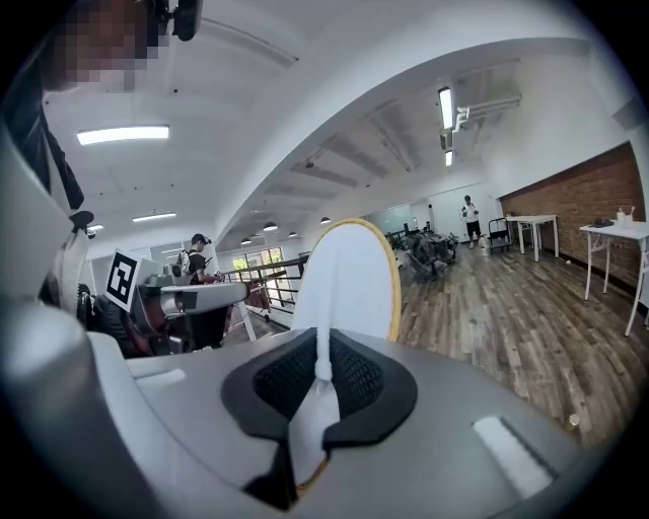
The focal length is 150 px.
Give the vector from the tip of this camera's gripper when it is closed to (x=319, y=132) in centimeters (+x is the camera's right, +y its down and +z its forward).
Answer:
(-4.0, -119.3, 110.6)

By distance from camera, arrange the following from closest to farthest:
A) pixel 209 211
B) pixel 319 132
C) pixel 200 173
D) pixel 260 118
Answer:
pixel 319 132 → pixel 260 118 → pixel 200 173 → pixel 209 211

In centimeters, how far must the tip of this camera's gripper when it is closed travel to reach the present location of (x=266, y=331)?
249.7

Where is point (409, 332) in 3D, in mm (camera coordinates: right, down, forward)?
(887, 835, 1390)

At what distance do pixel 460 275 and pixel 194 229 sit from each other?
728.6 centimetres

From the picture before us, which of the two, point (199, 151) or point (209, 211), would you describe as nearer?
point (199, 151)

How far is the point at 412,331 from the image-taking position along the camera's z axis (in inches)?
54.84

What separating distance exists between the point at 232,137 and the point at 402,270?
5.030m

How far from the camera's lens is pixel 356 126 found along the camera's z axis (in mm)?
2718

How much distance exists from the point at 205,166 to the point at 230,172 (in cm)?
89.5

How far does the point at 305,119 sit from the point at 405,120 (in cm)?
276.1

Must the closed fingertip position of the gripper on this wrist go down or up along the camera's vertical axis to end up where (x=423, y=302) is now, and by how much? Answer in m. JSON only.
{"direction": "down", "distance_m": 0.639}

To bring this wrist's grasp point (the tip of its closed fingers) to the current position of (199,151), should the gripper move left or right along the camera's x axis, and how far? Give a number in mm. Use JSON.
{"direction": "left", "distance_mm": 2665}

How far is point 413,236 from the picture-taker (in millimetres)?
4258

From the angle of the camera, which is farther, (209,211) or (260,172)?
(209,211)

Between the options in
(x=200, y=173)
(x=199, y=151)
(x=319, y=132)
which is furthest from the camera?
(x=200, y=173)

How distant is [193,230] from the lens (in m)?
4.161

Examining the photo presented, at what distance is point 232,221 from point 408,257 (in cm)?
381.0

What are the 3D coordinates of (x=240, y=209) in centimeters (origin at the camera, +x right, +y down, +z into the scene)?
(-160.3, -85.1, 264.9)

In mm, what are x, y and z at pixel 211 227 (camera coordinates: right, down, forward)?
(-3962, -920, 4600)

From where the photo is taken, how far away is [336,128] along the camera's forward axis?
1186mm

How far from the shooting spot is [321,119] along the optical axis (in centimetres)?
110.7

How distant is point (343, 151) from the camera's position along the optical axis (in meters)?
3.644

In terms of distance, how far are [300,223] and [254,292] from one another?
13.704 feet

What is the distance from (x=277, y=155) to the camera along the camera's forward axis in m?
1.604

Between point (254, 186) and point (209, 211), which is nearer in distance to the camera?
point (254, 186)

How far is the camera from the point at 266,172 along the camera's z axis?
1800 millimetres
